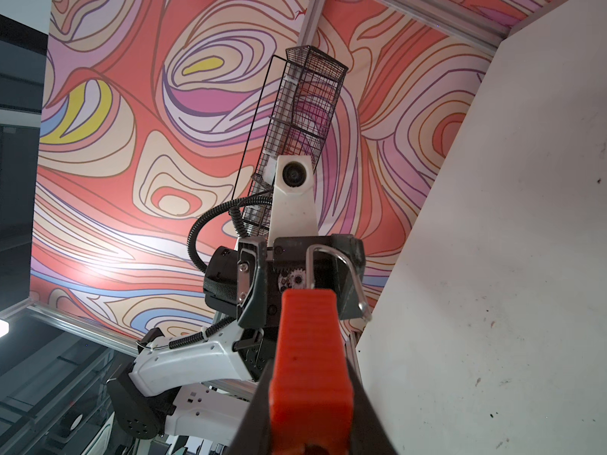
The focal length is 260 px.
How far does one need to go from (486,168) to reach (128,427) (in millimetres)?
646

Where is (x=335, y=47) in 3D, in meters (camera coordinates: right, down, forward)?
(0.073, -0.377, 0.571)

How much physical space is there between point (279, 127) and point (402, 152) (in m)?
0.299

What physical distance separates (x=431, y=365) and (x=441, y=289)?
11.0 cm

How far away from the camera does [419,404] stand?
0.373m

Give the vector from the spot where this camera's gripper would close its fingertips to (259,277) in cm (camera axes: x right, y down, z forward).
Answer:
(-2.9, -1.9, 7.5)

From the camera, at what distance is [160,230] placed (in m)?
0.692

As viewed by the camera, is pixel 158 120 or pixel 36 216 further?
pixel 36 216

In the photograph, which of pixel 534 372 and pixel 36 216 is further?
pixel 36 216

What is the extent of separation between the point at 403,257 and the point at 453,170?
0.652 ft

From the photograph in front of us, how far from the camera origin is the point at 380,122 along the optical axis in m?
0.602

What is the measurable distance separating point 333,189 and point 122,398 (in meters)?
0.533

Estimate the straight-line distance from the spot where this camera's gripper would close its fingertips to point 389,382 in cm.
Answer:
45.8

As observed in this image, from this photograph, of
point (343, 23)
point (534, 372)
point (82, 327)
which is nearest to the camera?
point (534, 372)

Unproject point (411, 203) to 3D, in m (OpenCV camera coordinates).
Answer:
(0.271, -0.056, 0.642)

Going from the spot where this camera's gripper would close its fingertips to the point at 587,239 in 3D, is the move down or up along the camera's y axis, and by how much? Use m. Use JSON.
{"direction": "up", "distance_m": 0.040}

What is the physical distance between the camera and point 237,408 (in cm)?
41.5

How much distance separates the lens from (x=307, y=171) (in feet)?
0.778

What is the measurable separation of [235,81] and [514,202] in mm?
586

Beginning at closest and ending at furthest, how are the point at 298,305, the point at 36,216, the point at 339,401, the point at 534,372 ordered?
the point at 339,401
the point at 298,305
the point at 534,372
the point at 36,216

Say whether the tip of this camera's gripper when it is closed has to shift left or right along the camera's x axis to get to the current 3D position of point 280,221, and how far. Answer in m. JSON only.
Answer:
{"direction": "left", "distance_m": 0.021}

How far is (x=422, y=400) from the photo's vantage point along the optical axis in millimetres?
369

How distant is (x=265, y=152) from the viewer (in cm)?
60.0

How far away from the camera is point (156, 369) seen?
343 mm

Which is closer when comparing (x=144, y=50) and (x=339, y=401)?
(x=339, y=401)

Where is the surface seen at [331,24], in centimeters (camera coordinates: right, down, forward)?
(6.2, -41.8, 56.0)

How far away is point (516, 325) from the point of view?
27.3cm
